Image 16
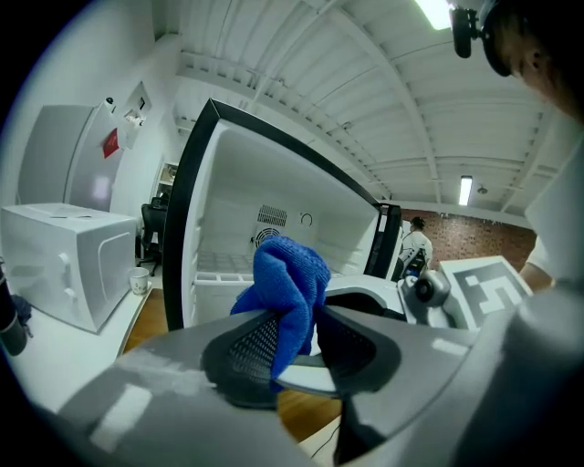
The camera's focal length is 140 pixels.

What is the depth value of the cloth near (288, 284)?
94 millimetres
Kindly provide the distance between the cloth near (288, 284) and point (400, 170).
3500 millimetres
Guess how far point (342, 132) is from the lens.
1982 millimetres
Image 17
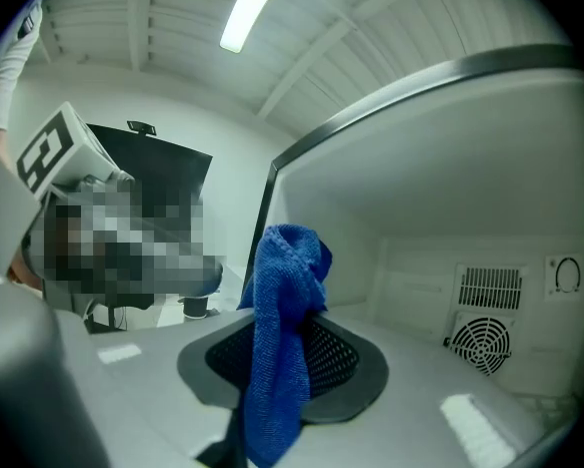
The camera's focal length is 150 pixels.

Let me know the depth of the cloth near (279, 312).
78 millimetres
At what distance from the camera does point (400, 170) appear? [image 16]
2372 millimetres
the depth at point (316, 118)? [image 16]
1791 millimetres
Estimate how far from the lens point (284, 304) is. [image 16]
94 millimetres
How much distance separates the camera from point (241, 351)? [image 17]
69 millimetres
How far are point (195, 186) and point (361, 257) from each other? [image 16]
368 millimetres
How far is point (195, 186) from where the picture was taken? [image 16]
114 millimetres
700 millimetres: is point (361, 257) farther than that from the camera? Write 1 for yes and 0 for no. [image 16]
0
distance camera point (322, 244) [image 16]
455 millimetres
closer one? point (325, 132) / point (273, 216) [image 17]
point (325, 132)
